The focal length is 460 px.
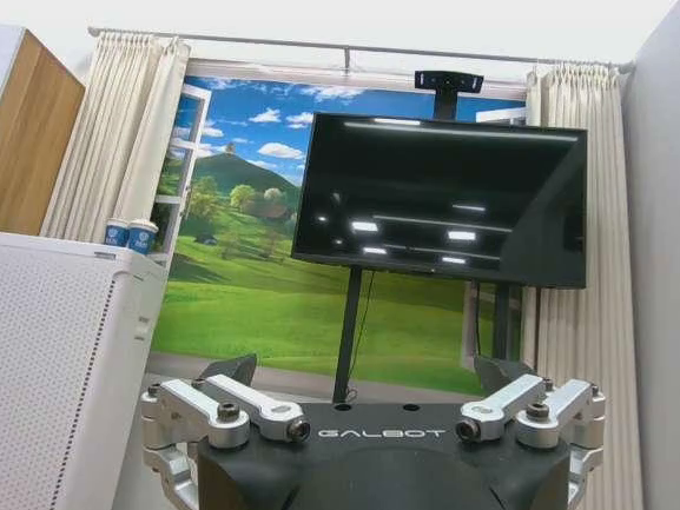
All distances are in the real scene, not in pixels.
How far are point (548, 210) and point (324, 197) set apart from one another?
74.9cm

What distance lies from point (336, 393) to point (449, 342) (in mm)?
459

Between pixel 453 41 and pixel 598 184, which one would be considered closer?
pixel 598 184

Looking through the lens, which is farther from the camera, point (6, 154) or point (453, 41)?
point (453, 41)

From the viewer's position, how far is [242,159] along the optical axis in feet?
6.388

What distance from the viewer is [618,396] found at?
1.451 metres

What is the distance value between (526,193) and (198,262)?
1247mm

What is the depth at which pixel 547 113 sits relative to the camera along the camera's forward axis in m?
1.795

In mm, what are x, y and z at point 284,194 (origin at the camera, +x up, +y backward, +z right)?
(245, -1888, -226)

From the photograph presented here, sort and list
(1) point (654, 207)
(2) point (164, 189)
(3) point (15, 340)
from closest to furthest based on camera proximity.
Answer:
(3) point (15, 340) < (1) point (654, 207) < (2) point (164, 189)

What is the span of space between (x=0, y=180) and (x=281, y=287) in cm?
102.9

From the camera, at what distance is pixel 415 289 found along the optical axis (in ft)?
5.717

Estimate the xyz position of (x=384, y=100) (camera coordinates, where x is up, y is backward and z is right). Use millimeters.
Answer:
(660, -1972, 191)

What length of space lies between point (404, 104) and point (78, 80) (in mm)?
1351

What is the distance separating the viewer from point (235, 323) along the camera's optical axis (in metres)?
1.765

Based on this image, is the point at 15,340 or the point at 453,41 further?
the point at 453,41

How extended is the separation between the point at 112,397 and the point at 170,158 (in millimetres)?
1039

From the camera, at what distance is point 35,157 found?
170.8 cm

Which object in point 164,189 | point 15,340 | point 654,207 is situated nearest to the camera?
point 15,340

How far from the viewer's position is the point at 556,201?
1514 millimetres

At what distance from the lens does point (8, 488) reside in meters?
1.208

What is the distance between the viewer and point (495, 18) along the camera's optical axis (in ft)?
6.370

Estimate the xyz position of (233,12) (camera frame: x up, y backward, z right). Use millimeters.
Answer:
(1107, -2097, -483)
